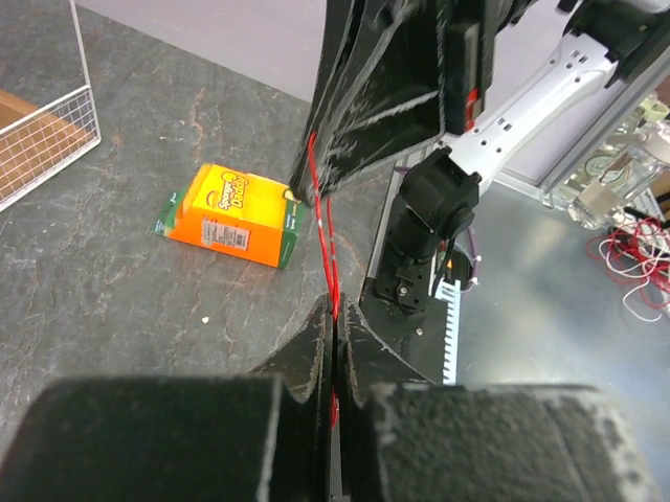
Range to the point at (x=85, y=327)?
I'd say 37.7 cm.

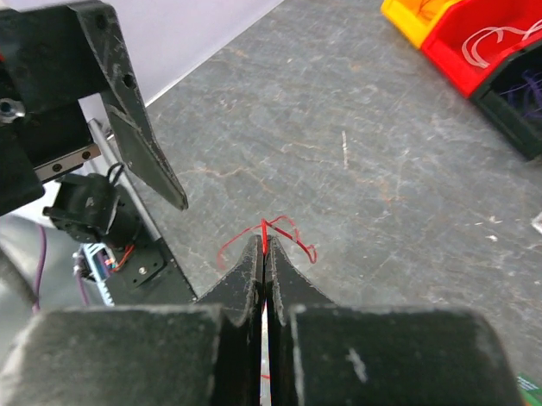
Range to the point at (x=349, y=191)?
I'd say 49.1 cm.

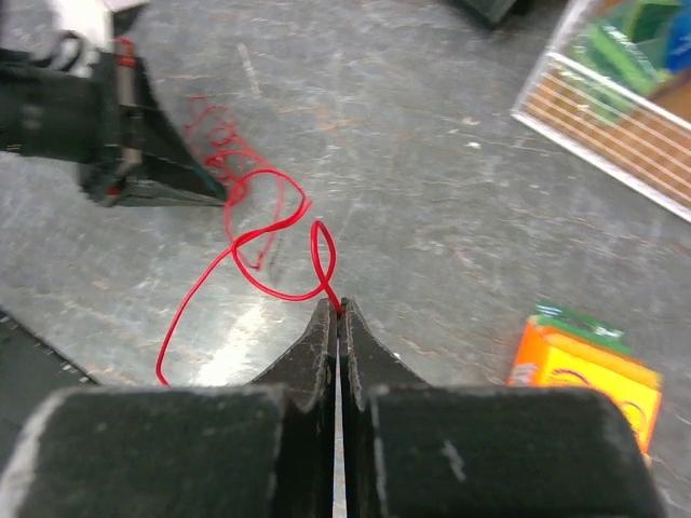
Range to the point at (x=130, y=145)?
I'd say 27.7 cm.

